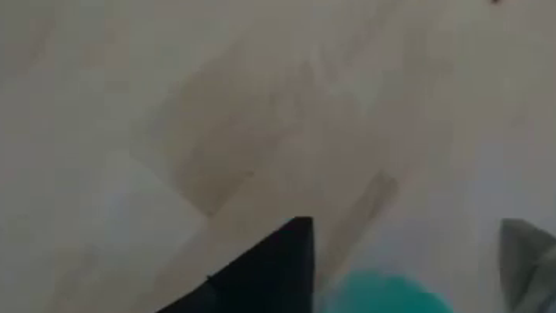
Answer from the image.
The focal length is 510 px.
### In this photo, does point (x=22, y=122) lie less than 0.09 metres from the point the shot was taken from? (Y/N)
N

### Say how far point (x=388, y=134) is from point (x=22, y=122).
Point (x=388, y=134) and point (x=22, y=122) are 0.146 metres apart.

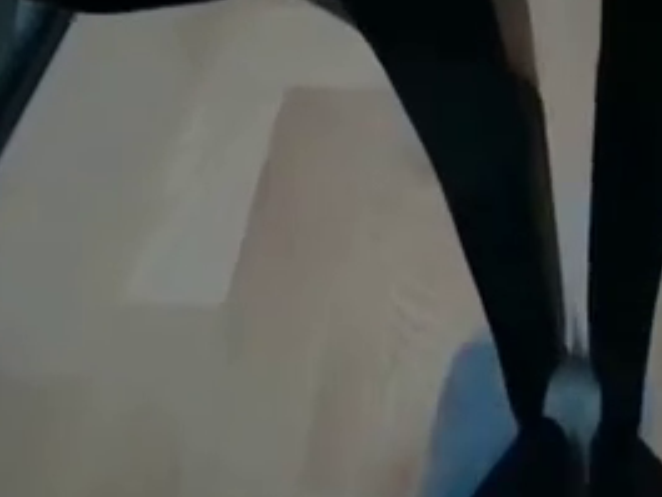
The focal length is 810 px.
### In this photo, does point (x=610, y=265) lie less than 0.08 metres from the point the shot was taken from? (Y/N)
N

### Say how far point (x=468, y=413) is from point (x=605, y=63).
Point (x=468, y=413) and point (x=605, y=63) are 0.221 metres apart.

